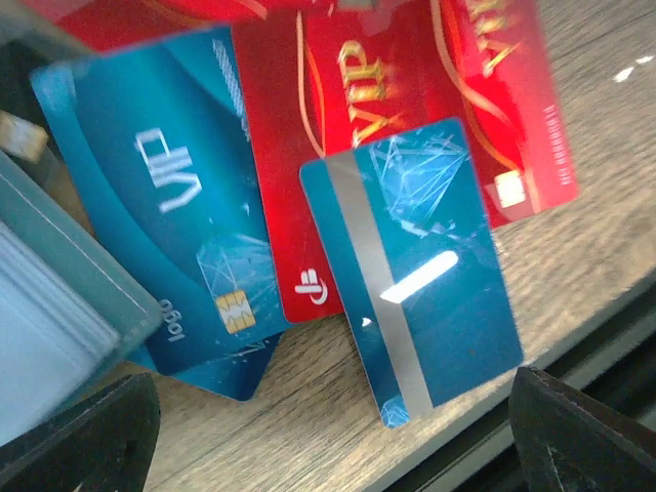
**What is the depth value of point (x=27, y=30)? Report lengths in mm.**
Approximately 102 millimetres.

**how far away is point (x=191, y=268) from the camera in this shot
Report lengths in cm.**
I'd say 11.2 centimetres.

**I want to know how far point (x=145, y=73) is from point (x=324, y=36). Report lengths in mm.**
They're about 51 millimetres apart.

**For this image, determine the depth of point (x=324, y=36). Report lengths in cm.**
It's 11.6 centimetres away.

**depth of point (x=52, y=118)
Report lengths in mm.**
Approximately 103 millimetres.

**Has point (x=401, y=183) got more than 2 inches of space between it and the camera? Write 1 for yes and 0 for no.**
1

